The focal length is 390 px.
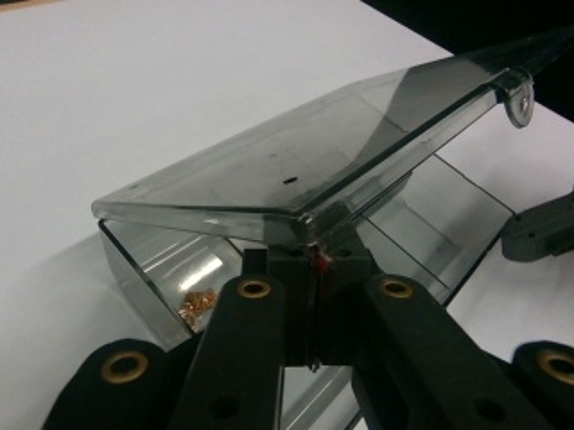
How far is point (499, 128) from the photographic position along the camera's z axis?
37.8 centimetres

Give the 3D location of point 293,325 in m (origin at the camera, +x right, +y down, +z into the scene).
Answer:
(0.001, 0.023, 0.080)

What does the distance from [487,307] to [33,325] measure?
0.243 metres

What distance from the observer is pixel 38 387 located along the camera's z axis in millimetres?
151

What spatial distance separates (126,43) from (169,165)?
149mm

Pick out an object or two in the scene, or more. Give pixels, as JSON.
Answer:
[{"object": "box wall", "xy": [146, 269]}, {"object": "lid", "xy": [289, 169]}]

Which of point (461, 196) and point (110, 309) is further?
point (461, 196)

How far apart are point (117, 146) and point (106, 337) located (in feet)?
0.417

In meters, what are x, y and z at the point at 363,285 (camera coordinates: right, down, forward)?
(0.015, 0.014, 0.076)

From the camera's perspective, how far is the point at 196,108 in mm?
286

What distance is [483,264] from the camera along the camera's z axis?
26.0 centimetres

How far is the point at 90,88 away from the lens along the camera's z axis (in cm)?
27.1

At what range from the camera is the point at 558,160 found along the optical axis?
36.5 cm

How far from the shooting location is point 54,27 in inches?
12.05

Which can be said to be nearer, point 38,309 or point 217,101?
point 38,309

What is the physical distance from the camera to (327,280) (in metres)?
0.079

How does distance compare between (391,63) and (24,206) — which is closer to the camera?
(24,206)

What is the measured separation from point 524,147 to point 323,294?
1.193 ft
